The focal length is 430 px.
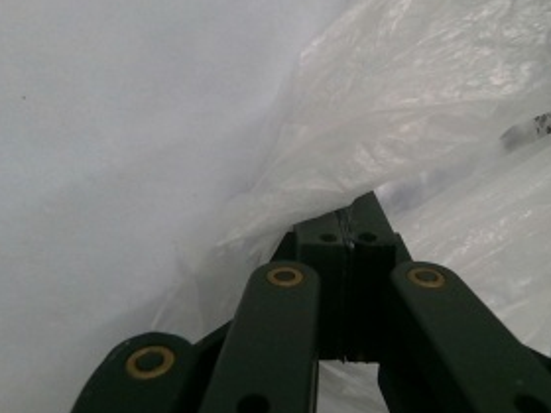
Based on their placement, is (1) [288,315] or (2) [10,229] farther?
(2) [10,229]

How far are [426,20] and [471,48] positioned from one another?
2.1cm

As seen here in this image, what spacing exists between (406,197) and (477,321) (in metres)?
0.087

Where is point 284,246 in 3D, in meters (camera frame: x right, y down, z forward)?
(0.002, 0.009, 0.090)

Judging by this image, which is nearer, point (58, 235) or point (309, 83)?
point (58, 235)

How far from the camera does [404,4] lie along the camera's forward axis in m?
0.141

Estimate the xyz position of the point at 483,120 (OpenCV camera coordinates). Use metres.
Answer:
(0.074, -0.030, 0.149)

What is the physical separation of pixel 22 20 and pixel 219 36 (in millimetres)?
48

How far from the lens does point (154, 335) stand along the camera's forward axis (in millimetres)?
64

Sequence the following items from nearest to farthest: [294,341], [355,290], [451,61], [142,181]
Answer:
[294,341] < [355,290] < [142,181] < [451,61]

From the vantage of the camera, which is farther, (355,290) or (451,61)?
(451,61)

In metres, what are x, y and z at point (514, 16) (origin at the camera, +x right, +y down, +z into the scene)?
(0.093, -0.074, 0.163)

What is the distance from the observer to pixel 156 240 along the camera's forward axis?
111 millimetres

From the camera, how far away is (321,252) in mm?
81

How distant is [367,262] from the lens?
80mm

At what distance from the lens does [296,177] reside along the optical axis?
11.0 centimetres

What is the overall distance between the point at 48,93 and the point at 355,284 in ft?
0.265

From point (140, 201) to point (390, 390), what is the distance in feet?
0.233

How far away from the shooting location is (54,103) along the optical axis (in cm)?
9.9

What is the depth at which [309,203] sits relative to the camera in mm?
102

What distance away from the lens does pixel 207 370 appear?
65 mm

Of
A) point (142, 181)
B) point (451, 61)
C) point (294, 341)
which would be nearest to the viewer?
point (294, 341)

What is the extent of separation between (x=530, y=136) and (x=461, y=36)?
2.00 inches
